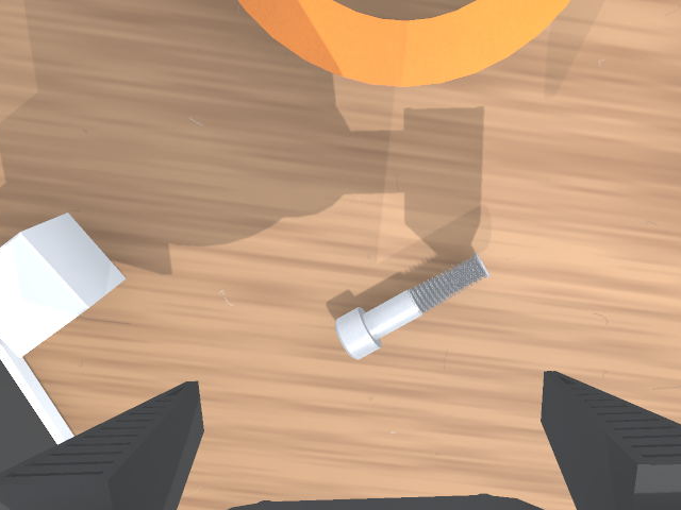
### How far does the bolt seen at <403, 308> sit from the spot at <205, 243>?
70 mm

### The spot at <537, 376> vs the cube seen at <38, 283>: is the first one nearer the camera?
no

### How much distance lies between the spot at <353, 96> and the cube seen at <38, 283>, point to point?
108 mm

### What's the depth to the spot at <444, 295>?
183 mm

### Depth reading at the bolt seen at <403, 308>?
183 mm

### closest to cam between the spot at <95, 236> and the spot at <545, 20>?
the spot at <545, 20>

